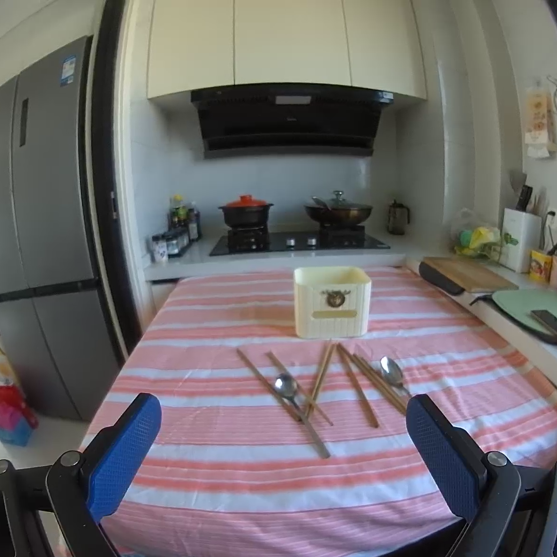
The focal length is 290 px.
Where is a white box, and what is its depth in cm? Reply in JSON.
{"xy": [333, 297], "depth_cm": 59.0}
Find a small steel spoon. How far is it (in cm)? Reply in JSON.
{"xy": [286, 387], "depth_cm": 47.0}
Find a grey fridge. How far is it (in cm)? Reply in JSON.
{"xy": [81, 331], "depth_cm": 104.6}
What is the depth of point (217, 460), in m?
0.347
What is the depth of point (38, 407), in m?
1.235
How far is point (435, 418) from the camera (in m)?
0.089
